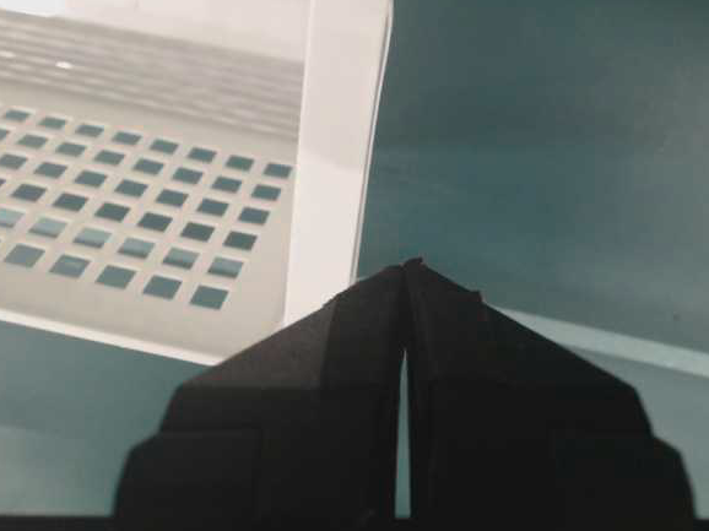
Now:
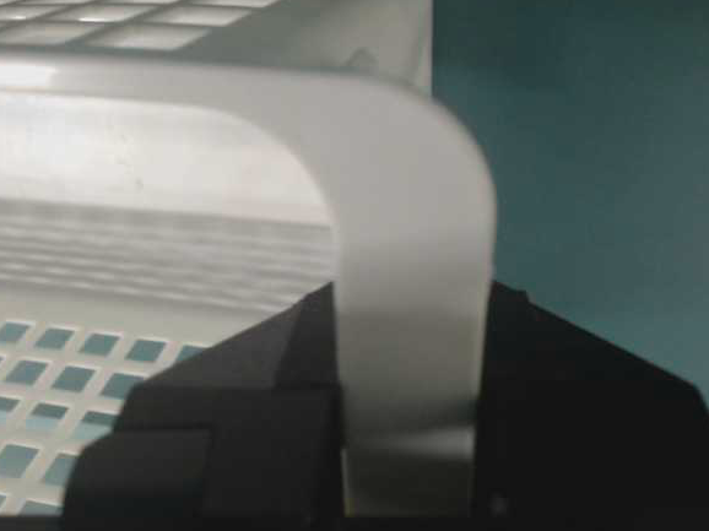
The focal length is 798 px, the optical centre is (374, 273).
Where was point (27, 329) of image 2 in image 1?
[29, 116]
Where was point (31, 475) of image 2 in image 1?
[44, 204]
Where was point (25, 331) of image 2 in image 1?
[27, 117]
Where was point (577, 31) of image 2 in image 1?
out of view
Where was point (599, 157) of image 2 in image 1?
[476, 24]
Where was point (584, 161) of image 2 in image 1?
[466, 26]
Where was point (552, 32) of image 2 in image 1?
out of view
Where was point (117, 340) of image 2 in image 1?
[103, 131]
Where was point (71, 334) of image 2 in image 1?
[66, 123]
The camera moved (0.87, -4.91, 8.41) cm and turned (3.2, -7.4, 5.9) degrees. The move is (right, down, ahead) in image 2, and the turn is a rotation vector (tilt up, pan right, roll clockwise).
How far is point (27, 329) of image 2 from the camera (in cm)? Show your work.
In image 1: (29, 116)
Lens distortion: small
Corrected for the turn = (29, 116) rotated by (-3.2, 7.4, -5.9) degrees = (136, 197)
Disparity in y = 197 - 329 = -132 px
Pixels from centre = 197 - 273 = -76 px
Depth = (focal length · move down - pixels from centre · move ahead) / disparity = (798 · (-4.91) - (-76) · 8.41) / (-132) = (-3918.18 - (-639.16)) / (-132) = -3279.02 / (-132) = 24.8 cm
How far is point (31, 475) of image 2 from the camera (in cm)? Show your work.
In image 1: (44, 204)
Lens distortion: small
Corrected for the turn = (44, 204) rotated by (-3.2, 7.4, -5.9) degrees = (157, 278)
Disparity in y = 278 - 475 = -197 px
Pixels from centre = 278 - 273 = 5 px
Depth = (focal length · move down - pixels from centre · move ahead) / disparity = (798 · (-4.91) - 5 · 8.41) / (-197) = (-3918.18 - 42.05) / (-197) = -3960.23 / (-197) = 20.1 cm
